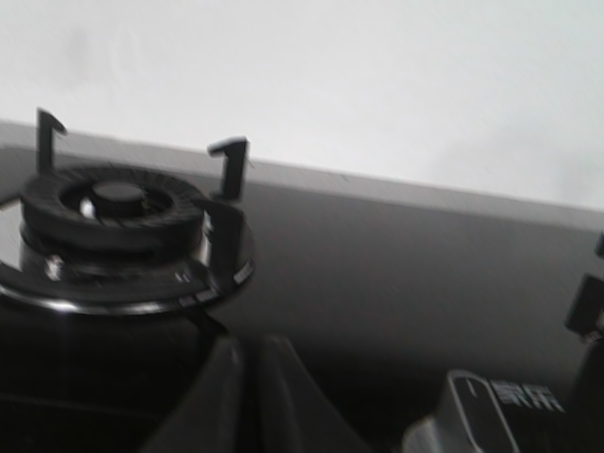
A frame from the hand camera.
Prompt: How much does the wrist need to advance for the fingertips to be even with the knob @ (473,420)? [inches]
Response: 1.9in

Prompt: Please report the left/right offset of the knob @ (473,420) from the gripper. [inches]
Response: right by 2.9in

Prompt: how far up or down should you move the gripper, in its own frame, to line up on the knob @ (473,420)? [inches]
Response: down by 2.1in

